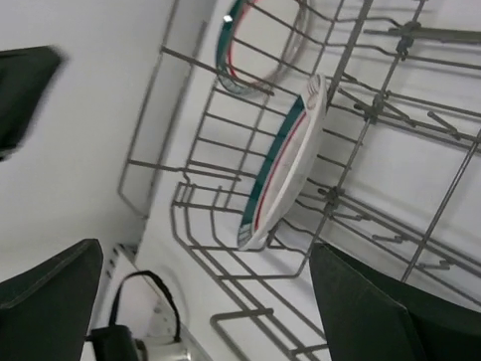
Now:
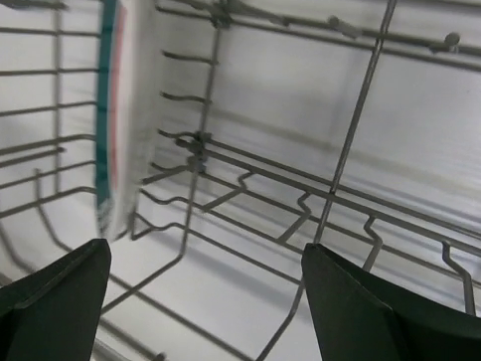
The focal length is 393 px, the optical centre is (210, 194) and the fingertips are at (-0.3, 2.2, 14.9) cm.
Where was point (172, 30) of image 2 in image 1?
[336, 118]
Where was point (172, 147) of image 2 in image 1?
[314, 194]
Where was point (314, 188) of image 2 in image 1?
[410, 236]
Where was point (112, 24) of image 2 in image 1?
[297, 116]
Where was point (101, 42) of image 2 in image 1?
[286, 119]
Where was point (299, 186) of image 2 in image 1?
[399, 232]
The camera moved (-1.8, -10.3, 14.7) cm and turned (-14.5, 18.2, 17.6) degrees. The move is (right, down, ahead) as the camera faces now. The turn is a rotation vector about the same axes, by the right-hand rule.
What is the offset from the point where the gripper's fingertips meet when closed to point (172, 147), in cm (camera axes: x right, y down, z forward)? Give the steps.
In image 1: (314, 194)
Lens distortion: small
With the camera's turn undone = (314, 194) rotated by (14.5, -18.2, -17.6) degrees = (169, 82)
Shift in y = 82 - 147 = -65 px
Pixels from centre = 82 - 194 = -112 px
Depth = (focal length × move down - pixels from centre × move ahead) / shift = (393 × (-10.3) - (-112) × 14.7) / (-65) = (-4047.9 - (-1646.4)) / (-65) = -2401.5 / (-65) = 36.9 cm
Right of the camera = (x - centre x) × depth / focal length = (172 - 210) × 36.9 / 393 = -3.6 cm
Down from the camera = (y - centre y) × depth / focal length = (147 - 194) × 36.9 / 393 = -4.4 cm
From the fingertips = (right, down, depth) - fingertips = (-3.6, -4.4, 36.9) - (-0.3, 2.2, 14.9) = (-3.3, -6.6, 22.0) cm
If I closed now, would that point be between the fingertips? no
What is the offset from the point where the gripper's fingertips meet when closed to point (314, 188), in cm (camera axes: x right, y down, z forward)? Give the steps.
In image 1: (410, 236)
Lens distortion: small
With the camera's turn undone = (410, 236) rotated by (14.5, -18.2, -17.6) degrees = (263, 98)
Shift in y = 98 - 188 = -90 px
Pixels from centre = 98 - 194 = -96 px
Depth = (focal length × move down - pixels from centre × move ahead) / shift = (393 × (-10.3) - (-96) × 14.7) / (-90) = (-4047.9 - (-1411.2)) / (-90) = -2636.7 / (-90) = 29.3 cm
Right of the camera = (x - centre x) × depth / focal length = (314 - 210) × 29.3 / 393 = 7.8 cm
Down from the camera = (y - centre y) × depth / focal length = (188 - 194) × 29.3 / 393 = -0.4 cm
From the fingertips = (right, down, depth) - fingertips = (7.8, -0.4, 29.3) - (-0.3, 2.2, 14.9) = (8.1, -2.6, 14.4) cm
If I closed now, would that point be between the fingertips? no
